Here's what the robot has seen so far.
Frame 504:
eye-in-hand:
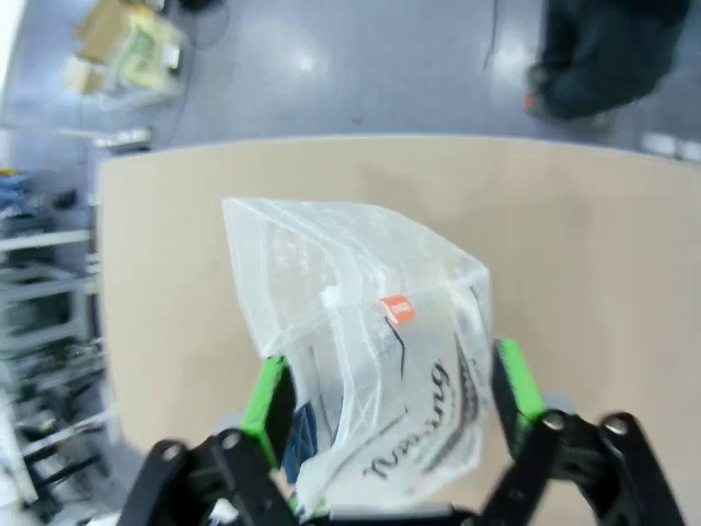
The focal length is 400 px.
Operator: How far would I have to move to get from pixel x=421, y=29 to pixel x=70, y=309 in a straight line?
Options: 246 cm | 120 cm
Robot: 246 cm
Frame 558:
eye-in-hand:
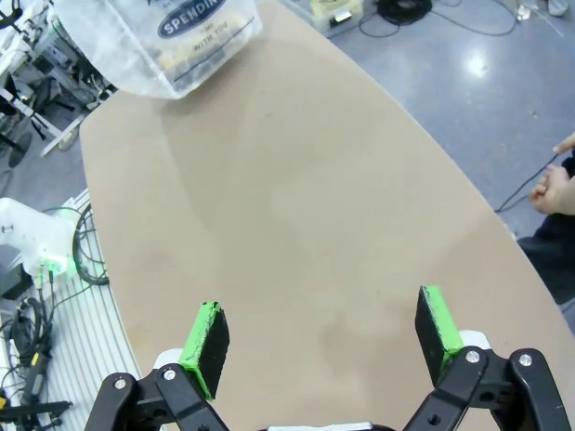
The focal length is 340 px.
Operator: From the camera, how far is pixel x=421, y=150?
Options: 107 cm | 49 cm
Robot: 49 cm
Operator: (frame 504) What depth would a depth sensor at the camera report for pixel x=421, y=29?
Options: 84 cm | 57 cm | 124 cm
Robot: 124 cm
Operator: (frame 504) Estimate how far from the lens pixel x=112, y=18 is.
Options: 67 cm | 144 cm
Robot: 144 cm
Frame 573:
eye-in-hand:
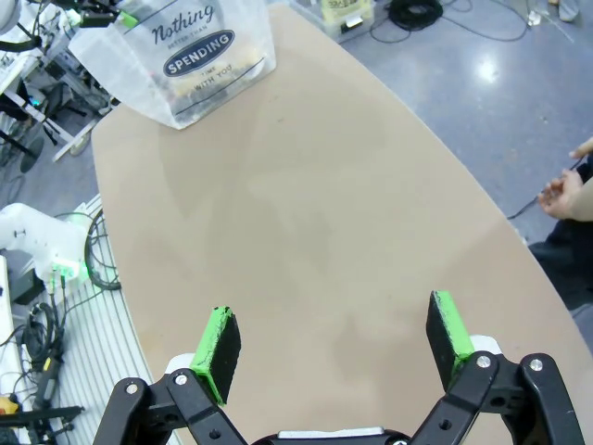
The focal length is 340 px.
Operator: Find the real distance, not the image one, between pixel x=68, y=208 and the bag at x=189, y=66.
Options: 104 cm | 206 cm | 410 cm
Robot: 206 cm
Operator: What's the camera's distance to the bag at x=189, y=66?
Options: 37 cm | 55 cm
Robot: 55 cm
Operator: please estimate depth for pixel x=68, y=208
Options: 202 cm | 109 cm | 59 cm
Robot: 202 cm
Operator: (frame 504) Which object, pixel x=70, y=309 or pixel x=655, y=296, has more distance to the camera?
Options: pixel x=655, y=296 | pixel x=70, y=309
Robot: pixel x=70, y=309
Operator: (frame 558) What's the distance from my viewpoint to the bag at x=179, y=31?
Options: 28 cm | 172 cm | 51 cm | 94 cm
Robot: 51 cm
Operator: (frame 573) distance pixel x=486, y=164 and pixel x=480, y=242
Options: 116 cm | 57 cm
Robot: 116 cm
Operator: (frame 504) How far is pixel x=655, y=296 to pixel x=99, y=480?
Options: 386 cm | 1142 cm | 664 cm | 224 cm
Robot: 386 cm
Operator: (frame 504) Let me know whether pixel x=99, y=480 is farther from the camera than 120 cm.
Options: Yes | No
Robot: Yes
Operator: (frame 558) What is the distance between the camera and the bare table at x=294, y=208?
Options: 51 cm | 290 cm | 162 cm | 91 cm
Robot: 51 cm
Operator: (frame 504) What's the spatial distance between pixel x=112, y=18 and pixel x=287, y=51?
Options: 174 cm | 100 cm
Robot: 100 cm
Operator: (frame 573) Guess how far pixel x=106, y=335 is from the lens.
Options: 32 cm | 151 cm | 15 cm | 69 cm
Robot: 69 cm
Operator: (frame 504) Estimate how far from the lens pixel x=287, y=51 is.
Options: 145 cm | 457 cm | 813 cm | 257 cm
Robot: 145 cm
